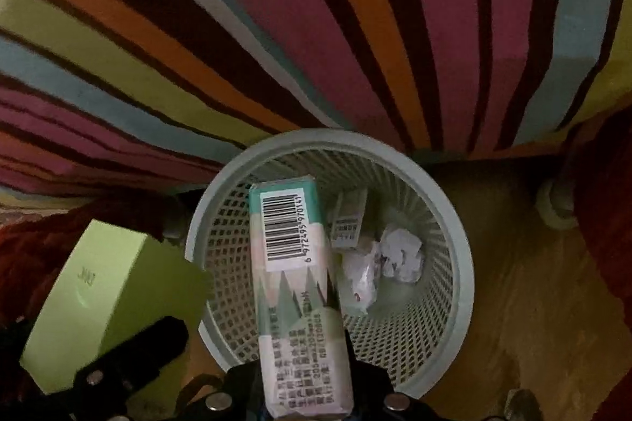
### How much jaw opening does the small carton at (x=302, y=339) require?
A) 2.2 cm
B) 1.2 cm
A) 2.2 cm

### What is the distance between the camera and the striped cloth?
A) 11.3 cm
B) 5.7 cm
A) 11.3 cm

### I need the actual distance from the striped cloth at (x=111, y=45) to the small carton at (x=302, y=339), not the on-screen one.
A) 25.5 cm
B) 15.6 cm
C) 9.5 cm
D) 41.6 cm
B) 15.6 cm

